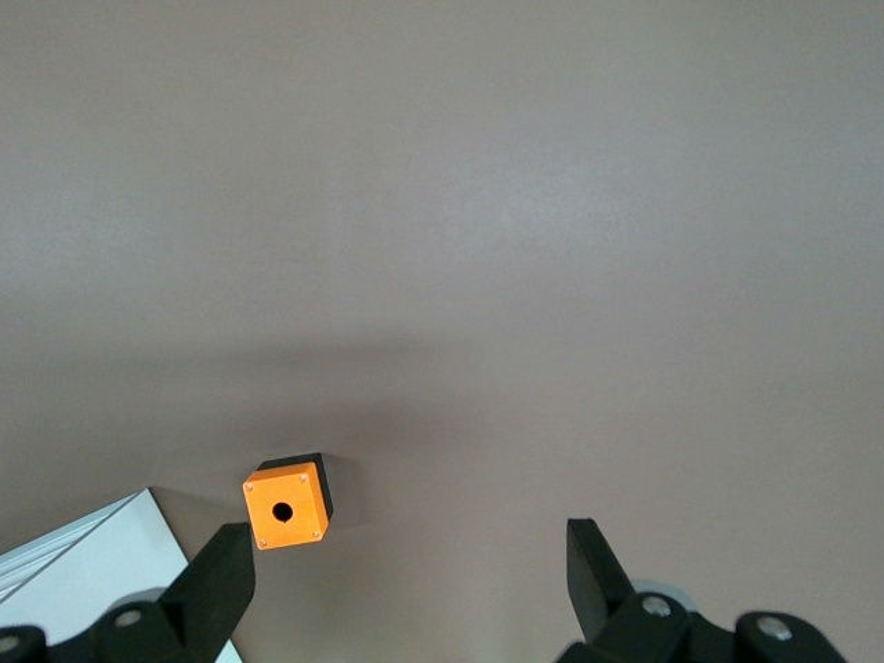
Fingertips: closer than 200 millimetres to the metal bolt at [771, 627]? yes
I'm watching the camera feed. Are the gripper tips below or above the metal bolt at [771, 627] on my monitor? above
